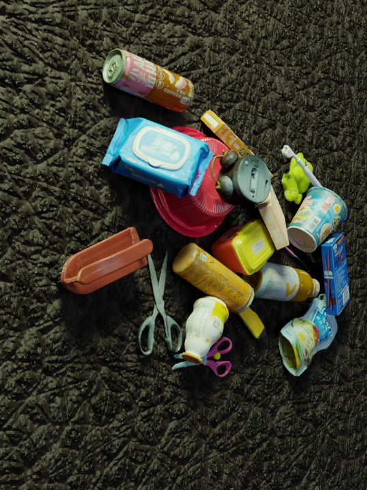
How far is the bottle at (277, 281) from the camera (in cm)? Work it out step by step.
Edge pixels: (243, 277), (320, 287)
Physical size across the view ≈ 14.8 cm
Apparent size = √((320 − 243)² + (287 − 277)²) = 78 px
Focal length ≈ 620 px
Depth = focal length × physical size / apparent size = 620 × 14.8 / 78 = 117.6 cm
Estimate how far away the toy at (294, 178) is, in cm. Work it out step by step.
Edge pixels: (308, 161), (287, 200)
Physical size across the view ≈ 9.2 cm
Apparent size = √((308 − 287)² + (200 − 161)²) = 44 px
Depth = focal length × physical size / apparent size = 620 × 9.2 / 44 = 129.6 cm
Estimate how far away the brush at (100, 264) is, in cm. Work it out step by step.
Edge pixels: (61, 283), (150, 240)
Physical size across the view ≈ 14.2 cm
Apparent size = √((150 − 61)² + (283 − 240)²) = 99 px
Depth = focal length × physical size / apparent size = 620 × 14.2 / 99 = 88.9 cm
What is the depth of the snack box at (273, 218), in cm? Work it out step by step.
Edge pixels: (266, 198), (285, 247)
Physical size across the view ≈ 9.7 cm
Apparent size = √((285 − 266)² + (247 − 198)²) = 53 px
Depth = focal length × physical size / apparent size = 620 × 9.7 / 53 = 113.5 cm
